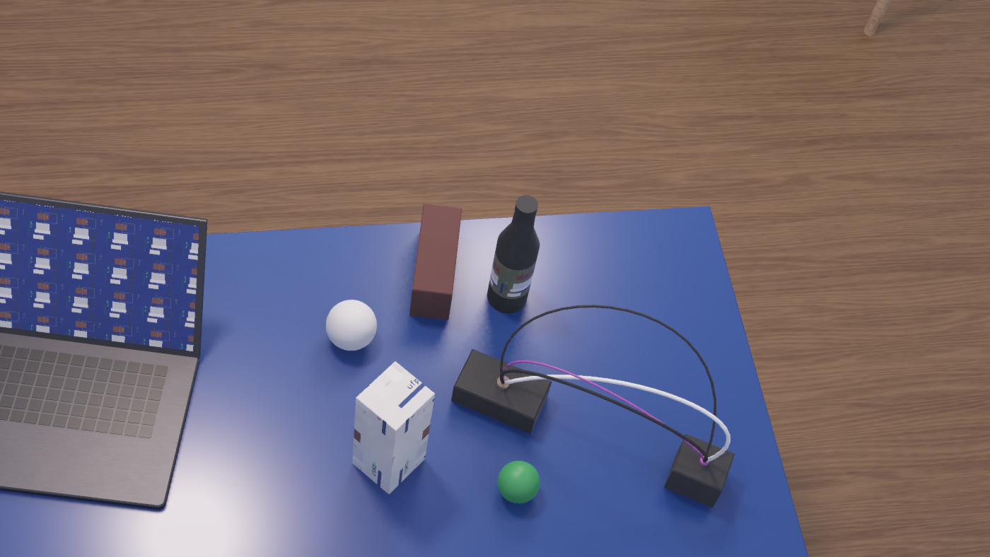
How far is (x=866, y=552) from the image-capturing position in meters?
2.67

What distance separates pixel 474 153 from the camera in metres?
3.10

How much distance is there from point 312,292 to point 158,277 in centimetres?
24.0

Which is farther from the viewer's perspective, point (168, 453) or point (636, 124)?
point (636, 124)

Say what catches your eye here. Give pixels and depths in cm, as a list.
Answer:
- block [435, 261]: 199.3 cm
- box [392, 427]: 171.1 cm

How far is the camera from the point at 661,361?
2.03m

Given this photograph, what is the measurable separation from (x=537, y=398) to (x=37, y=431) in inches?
26.35

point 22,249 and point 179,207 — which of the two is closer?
point 22,249

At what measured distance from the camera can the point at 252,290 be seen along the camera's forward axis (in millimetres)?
2015

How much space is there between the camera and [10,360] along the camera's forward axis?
1.90 metres

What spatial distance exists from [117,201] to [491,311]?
3.941 feet

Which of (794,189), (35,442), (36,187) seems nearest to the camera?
(35,442)

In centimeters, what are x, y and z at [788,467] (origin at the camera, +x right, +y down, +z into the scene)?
(57.9, 37.4, 275.0)

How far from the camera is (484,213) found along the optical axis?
3.01m

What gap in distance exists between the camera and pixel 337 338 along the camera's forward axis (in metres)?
1.93

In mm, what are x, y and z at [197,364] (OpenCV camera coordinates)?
(-412, 119, 1928)

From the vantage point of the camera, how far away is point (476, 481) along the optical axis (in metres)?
1.89

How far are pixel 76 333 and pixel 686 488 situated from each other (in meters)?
0.86
